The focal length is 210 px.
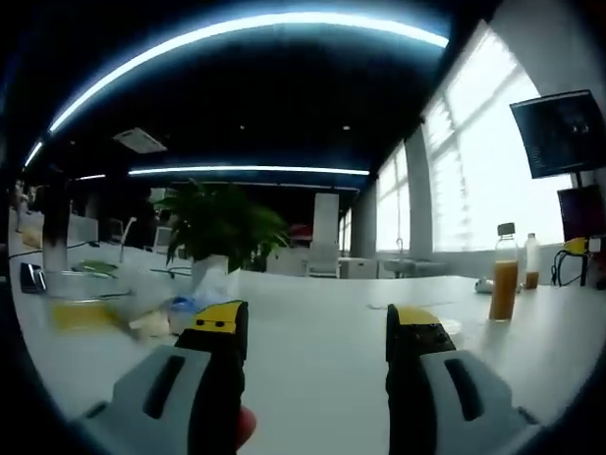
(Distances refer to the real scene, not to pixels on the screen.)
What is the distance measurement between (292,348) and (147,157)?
15.383 ft

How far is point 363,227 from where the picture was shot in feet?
17.23

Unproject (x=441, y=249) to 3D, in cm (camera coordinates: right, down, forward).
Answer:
(151.8, 26.0, 191.7)

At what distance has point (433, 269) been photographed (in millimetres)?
1971

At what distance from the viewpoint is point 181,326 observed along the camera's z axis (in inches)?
10.18

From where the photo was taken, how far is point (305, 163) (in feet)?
13.11

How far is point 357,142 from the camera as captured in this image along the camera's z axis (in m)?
3.39

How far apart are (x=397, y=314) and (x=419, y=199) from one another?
9.485 feet

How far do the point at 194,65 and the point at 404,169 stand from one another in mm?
3509

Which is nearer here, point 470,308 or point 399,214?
point 470,308

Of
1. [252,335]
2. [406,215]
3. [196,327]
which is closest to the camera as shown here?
[196,327]

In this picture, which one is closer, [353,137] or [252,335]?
[252,335]

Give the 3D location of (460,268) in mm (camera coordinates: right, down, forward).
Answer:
(1479, 418, 1530)

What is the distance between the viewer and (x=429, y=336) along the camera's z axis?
0.07 m

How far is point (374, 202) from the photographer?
4795mm

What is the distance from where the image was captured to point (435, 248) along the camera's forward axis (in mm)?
2039

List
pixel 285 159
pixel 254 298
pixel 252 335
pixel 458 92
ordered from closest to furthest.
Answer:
pixel 252 335
pixel 254 298
pixel 458 92
pixel 285 159

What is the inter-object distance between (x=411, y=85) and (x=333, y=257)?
2815mm

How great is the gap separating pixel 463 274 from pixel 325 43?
8.980ft

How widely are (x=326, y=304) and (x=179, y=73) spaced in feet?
9.79

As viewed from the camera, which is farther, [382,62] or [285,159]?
[285,159]

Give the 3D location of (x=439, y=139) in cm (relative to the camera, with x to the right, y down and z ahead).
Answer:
(161.6, -103.0, 191.1)

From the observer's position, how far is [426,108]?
2100 mm
